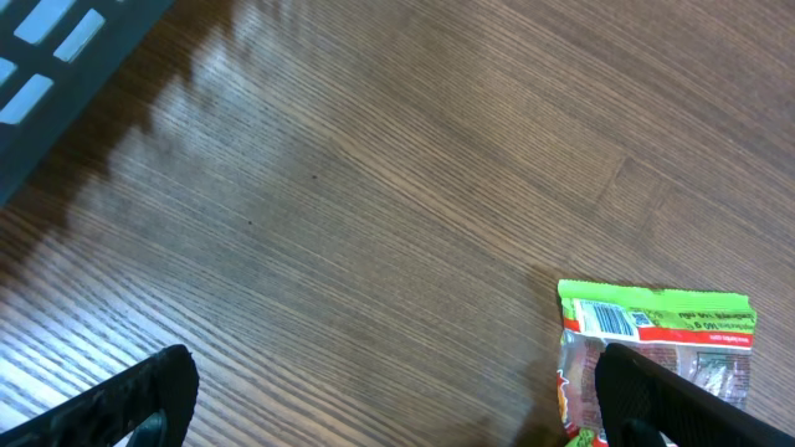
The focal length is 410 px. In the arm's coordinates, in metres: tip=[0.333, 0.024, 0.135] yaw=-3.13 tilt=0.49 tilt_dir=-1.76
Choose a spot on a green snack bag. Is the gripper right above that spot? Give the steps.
Green snack bag: at (686, 327)
Where the gripper would land: (371, 286)
Gap right in the picture ~ 0.208 m
Gap up in the picture ~ -0.028 m
Picture right, in the arm's axes = (cos(yaw), sin(yaw)) = (cos(-3.13), sin(-3.13)) = (-1.000, -0.012)
Picture up, in the arm's axes = (-sin(yaw), cos(yaw)) = (0.012, -1.000)
Move = gap right * picture right + gap up * picture up = 0.208 * (-1.000, -0.012) + (-0.028) * (0.012, -1.000) = (-0.208, 0.026) m
Goal = tip + move = (0.333, 0.024) + (-0.208, 0.026) = (0.125, 0.050) m
Distance to move = sqrt((-0.208)**2 + 0.026**2) = 0.210 m
Lined up (within 0.02 m)? 0.210 >= 0.02, so no
